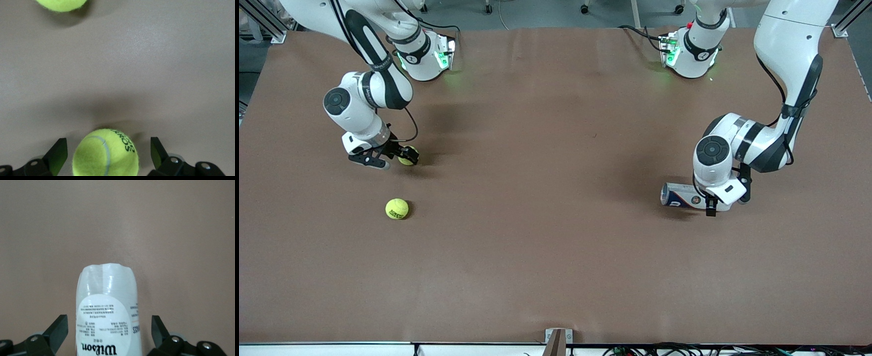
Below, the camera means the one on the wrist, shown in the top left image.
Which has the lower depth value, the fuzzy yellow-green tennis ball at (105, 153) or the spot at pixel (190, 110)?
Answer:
It looks like the fuzzy yellow-green tennis ball at (105, 153) is nearer.
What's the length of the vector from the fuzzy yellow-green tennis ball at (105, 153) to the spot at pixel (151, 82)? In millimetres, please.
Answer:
Around 93 millimetres, point to point.
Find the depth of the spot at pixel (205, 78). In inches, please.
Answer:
About 7 inches.
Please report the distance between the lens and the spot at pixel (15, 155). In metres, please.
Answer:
Around 0.18 metres.
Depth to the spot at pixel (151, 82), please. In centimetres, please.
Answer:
Its depth is about 17 centimetres.
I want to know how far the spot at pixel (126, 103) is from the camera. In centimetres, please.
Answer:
Looks like 17 centimetres.
